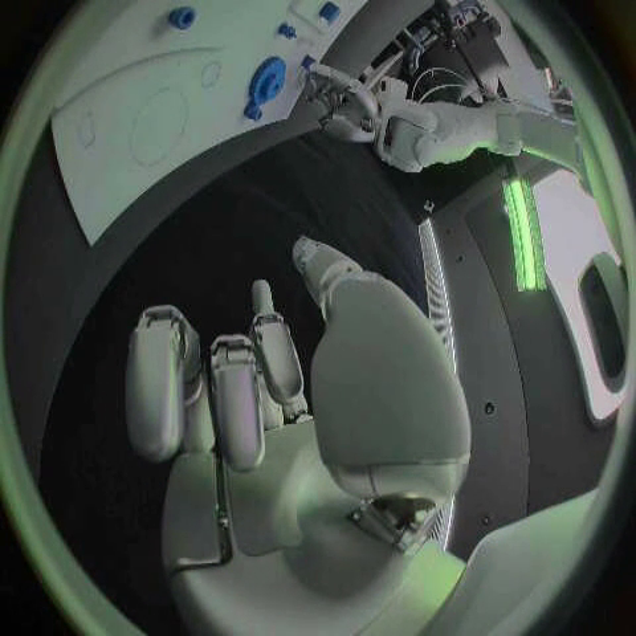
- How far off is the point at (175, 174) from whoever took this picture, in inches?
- 6in
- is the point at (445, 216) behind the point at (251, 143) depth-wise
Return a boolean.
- true
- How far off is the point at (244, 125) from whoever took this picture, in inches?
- 8in
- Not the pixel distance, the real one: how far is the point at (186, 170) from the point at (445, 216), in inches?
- 123in
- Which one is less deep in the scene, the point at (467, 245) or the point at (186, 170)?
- the point at (186, 170)
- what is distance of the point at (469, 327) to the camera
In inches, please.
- 49in
